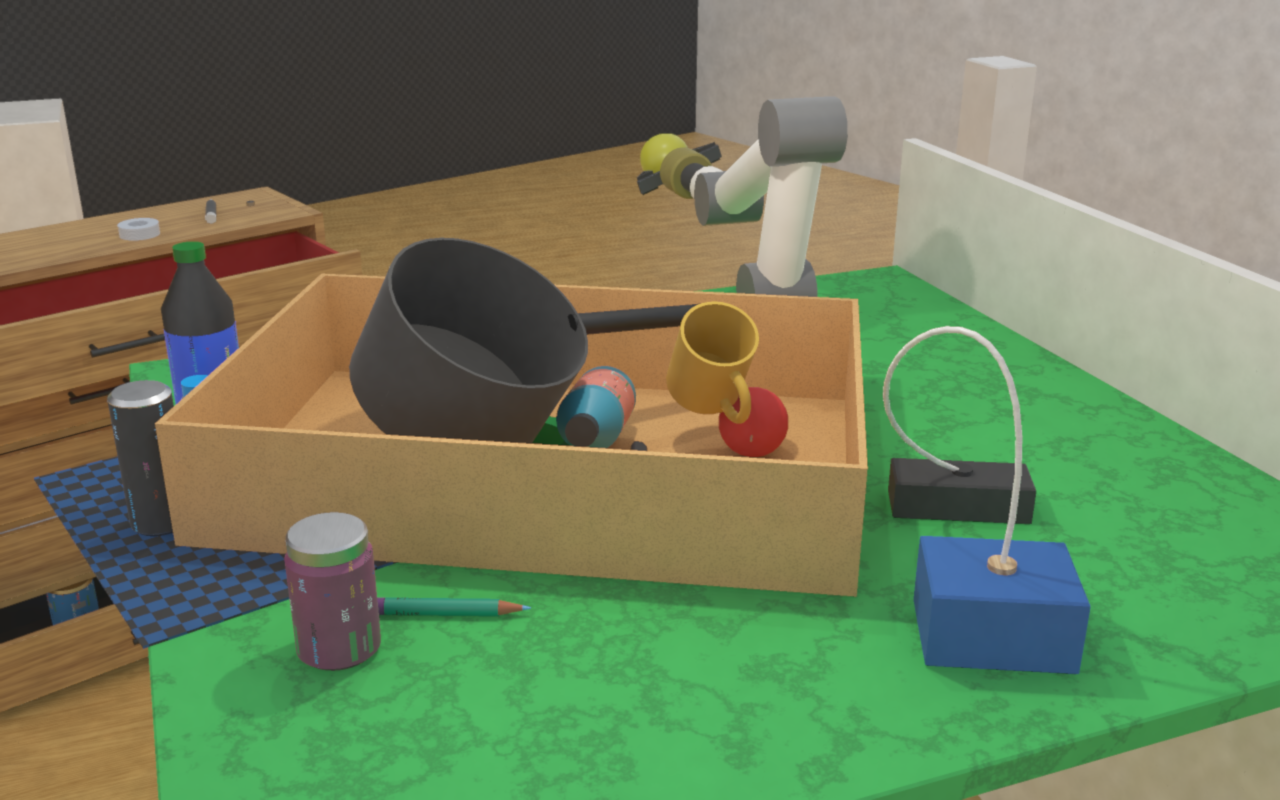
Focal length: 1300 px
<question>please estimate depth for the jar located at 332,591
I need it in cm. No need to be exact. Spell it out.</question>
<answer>ninety-six centimetres</answer>
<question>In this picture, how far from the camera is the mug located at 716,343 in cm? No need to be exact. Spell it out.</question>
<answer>one hundred twenty-nine centimetres</answer>
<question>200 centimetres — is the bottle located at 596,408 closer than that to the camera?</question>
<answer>yes</answer>
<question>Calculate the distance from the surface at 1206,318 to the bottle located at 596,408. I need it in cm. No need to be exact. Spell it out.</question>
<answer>sixty-four centimetres</answer>
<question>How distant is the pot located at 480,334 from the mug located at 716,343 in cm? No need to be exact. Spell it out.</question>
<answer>twenty-five centimetres</answer>
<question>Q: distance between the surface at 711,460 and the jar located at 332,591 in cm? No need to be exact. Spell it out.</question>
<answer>thirty-one centimetres</answer>
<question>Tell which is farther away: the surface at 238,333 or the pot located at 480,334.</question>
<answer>the surface at 238,333</answer>
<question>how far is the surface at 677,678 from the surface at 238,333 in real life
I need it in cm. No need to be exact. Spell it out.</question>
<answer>one hundred twenty-six centimetres</answer>
